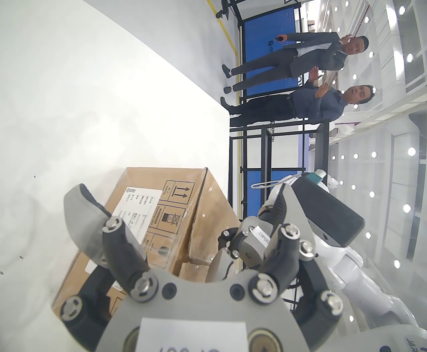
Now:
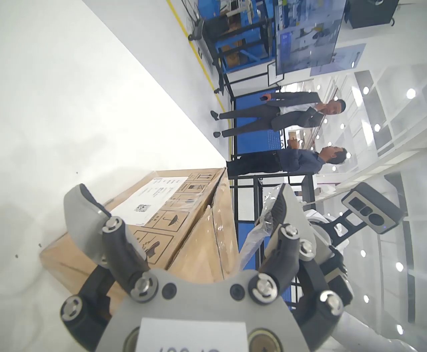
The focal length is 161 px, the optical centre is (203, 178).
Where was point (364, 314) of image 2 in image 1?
[365, 248]
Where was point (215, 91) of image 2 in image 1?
[217, 15]
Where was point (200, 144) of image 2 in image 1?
[194, 98]
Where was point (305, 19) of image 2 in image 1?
out of view
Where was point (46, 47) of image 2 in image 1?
out of view
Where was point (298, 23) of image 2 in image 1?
out of view
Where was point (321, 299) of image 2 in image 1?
on the gripper
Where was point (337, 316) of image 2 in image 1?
on the gripper
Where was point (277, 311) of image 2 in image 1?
on the gripper
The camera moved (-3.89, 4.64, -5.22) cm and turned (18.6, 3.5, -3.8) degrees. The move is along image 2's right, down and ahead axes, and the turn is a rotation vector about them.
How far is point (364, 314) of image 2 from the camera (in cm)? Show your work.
In image 1: (365, 248)
Lens distortion: too large to triangulate
Estimated depth ~ 369.1 cm
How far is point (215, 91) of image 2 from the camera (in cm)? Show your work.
In image 1: (217, 15)
Lens distortion: too large to triangulate
Estimated depth ~ 278.4 cm
